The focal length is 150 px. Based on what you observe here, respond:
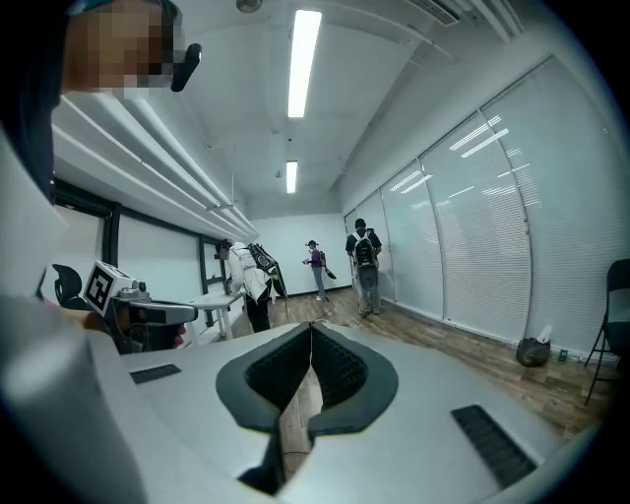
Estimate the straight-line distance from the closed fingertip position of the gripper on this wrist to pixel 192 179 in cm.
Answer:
184.6

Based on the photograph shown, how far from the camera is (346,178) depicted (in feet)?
13.719

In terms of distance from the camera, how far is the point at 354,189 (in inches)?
150.78

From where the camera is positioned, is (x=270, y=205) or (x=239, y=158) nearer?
(x=239, y=158)

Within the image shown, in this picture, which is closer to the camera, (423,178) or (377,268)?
(423,178)

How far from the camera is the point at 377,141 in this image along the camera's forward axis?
250.6cm

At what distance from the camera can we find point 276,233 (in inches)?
177.32

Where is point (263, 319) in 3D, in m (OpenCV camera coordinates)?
(-0.627, 0.869, 1.681)

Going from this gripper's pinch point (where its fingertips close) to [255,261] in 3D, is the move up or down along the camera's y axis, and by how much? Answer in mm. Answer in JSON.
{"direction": "down", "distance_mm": 92}

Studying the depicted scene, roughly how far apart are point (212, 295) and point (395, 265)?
310.6cm

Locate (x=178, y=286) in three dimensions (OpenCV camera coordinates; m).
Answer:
(-1.926, 0.539, 1.644)

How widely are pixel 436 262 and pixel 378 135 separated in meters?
2.612

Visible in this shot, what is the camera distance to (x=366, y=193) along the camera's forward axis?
331.8cm

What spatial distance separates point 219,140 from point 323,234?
3.673 m

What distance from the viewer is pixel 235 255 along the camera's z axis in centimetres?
159.5

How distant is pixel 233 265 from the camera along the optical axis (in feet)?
5.069

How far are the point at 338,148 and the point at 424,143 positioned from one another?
1.890 meters

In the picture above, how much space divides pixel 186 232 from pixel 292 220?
10.128 feet

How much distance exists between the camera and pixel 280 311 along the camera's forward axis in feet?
10.501

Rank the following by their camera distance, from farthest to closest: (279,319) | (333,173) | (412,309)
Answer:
(333,173) > (279,319) > (412,309)

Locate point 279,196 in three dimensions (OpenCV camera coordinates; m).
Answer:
(-1.148, -1.726, 4.639)

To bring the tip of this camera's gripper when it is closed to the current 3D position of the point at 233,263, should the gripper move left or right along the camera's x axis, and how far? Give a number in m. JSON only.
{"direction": "left", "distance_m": 0.898}

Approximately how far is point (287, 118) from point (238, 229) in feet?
8.400

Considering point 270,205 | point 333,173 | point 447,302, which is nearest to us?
point 447,302

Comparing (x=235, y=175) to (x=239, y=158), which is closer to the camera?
(x=239, y=158)

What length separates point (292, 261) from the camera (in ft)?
14.739

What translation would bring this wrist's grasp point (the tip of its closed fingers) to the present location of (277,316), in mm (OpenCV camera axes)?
(-762, 1347, 2772)
